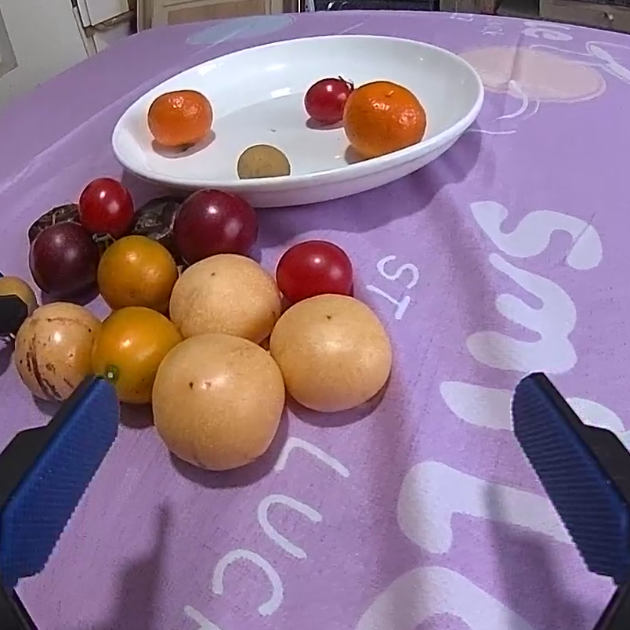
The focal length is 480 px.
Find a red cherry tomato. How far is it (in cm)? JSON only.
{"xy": [311, 268], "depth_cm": 19.7}
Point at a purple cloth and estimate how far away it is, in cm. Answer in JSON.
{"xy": [620, 233], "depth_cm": 22.2}
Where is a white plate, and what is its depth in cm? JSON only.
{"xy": [254, 88], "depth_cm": 40.1}
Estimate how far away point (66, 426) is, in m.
0.082
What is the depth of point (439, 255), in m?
0.227
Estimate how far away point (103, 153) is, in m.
0.377
